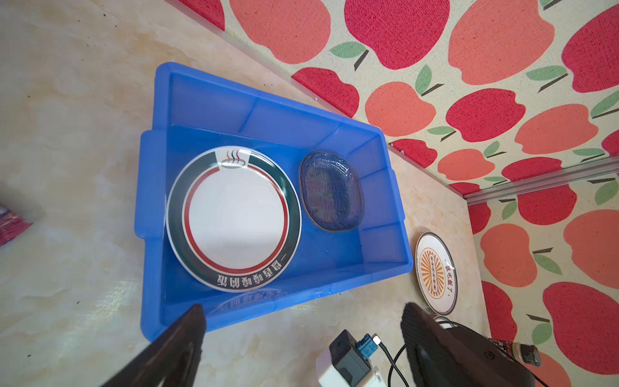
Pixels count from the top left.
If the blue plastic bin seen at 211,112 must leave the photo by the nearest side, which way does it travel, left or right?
left
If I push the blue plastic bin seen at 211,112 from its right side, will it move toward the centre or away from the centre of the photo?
away from the centre
